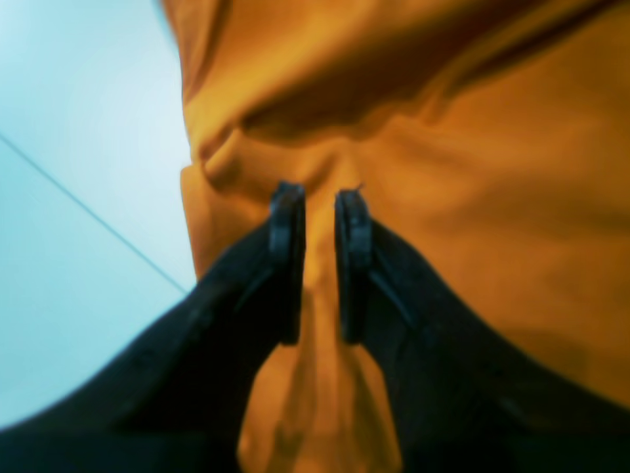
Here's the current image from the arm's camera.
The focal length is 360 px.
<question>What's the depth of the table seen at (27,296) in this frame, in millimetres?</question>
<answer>201 millimetres</answer>
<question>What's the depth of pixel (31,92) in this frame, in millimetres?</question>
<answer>188 millimetres</answer>
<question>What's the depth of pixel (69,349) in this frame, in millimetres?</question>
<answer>201 millimetres</answer>
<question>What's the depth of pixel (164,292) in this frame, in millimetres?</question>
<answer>190 millimetres</answer>
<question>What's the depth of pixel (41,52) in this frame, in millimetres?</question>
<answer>185 millimetres</answer>
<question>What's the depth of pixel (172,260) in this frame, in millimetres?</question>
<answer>187 millimetres</answer>
